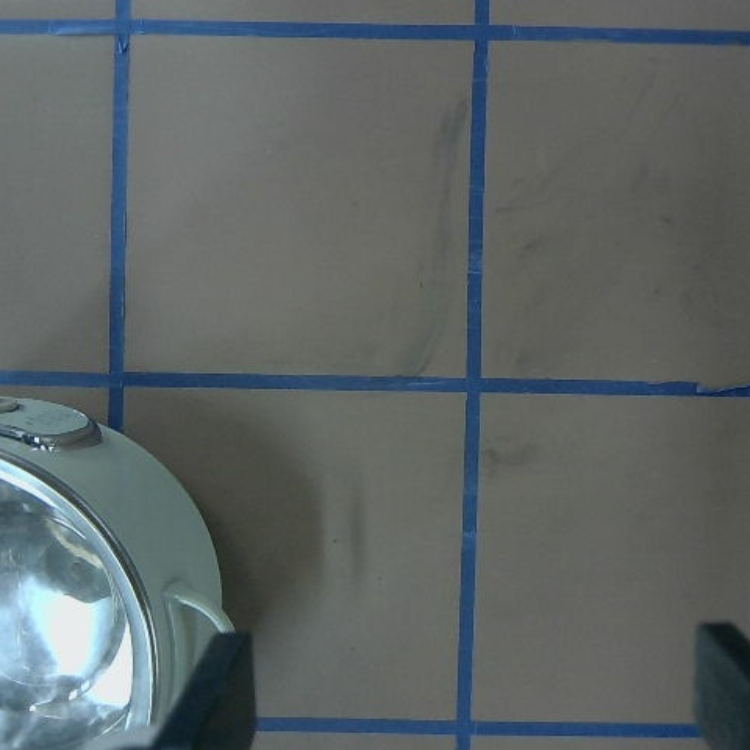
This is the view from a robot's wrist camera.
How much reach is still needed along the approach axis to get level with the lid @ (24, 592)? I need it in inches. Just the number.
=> 11.1
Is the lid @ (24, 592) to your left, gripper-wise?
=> yes
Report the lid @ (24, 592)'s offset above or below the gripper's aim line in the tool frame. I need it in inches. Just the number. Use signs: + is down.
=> 4.1
